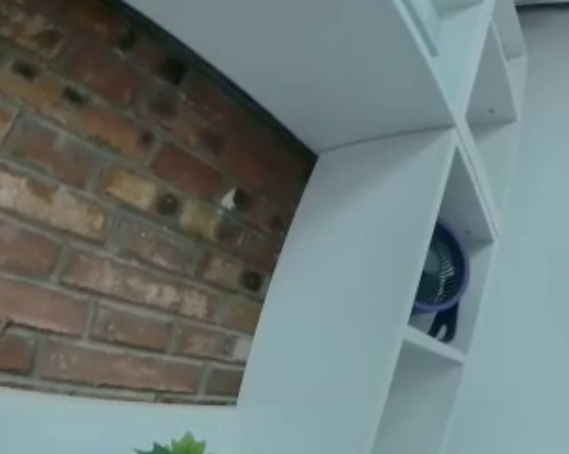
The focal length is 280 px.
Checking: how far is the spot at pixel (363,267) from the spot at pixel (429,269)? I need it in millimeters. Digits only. 124
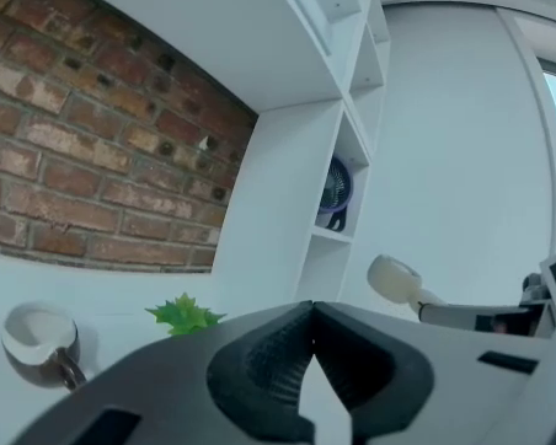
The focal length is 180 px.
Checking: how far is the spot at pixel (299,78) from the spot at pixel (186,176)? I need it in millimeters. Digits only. 341
